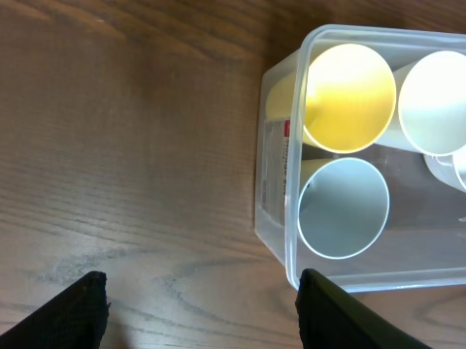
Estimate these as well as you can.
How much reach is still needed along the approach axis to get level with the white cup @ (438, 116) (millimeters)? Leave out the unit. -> 173
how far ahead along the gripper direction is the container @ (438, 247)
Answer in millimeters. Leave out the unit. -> 222
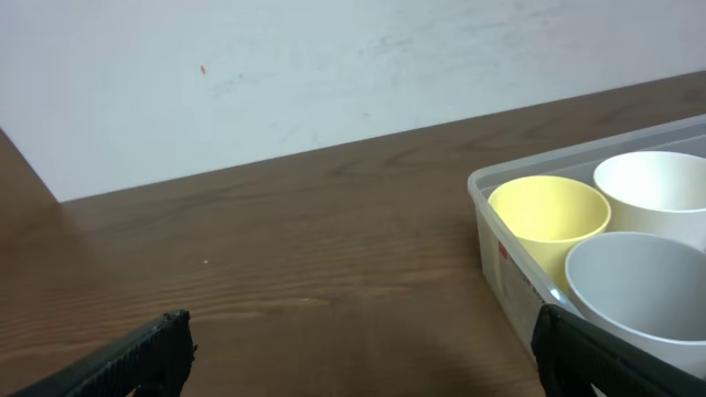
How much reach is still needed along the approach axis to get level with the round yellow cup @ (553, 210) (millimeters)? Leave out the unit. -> 174
